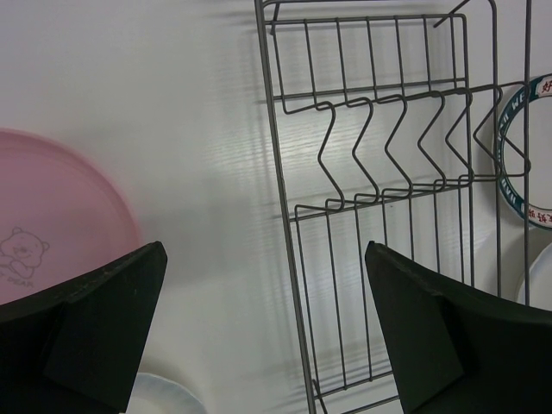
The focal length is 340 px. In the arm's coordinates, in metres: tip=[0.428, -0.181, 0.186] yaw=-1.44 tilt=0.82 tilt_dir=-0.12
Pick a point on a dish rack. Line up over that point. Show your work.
Dish rack: pixel (384, 121)
Spot straight below the gripper: (223, 212)
Error right in the image ≈ 0.162 m
Error up in the image ≈ 0.089 m
Image right, in the arm's axes = (cos(yaw), sin(yaw)) = (cos(-1.44), sin(-1.44)) = (0.130, -0.991)
Image up, in the arm's axes = (-sin(yaw), cos(yaw)) = (0.991, 0.130)
Move = error right × image right + error up × image up = 0.162 × (0.130, -0.991) + 0.089 × (0.991, 0.130) = (0.109, -0.149) m
Goal = tip + move = (0.428, -0.181) + (0.109, -0.149) = (0.537, -0.330) m
Distance to move = √(0.109² + (-0.149)²) = 0.185 m
Lined up to begin with (within 0.02 m)? 0.185 ≥ 0.02, so no
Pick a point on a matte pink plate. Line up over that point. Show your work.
Matte pink plate: pixel (67, 223)
Spot straight below the gripper: (223, 212)
Error right in the image ≈ -0.131 m
Error up in the image ≈ -0.005 m
Image right, in the arm's axes = (cos(yaw), sin(yaw)) = (cos(-1.44), sin(-1.44)) = (0.130, -0.991)
Image up, in the arm's axes = (-sin(yaw), cos(yaw)) = (0.991, 0.130)
Move = error right × image right + error up × image up = -0.131 × (0.130, -0.991) + (-0.005) × (0.991, 0.130) = (-0.022, 0.129) m
Goal = tip + move = (0.428, -0.181) + (-0.022, 0.129) = (0.406, -0.052) m
Distance to move = √((-0.022)² + 0.129²) = 0.131 m
Lined up to begin with (within 0.02 m)? 0.131 ≥ 0.02, so no
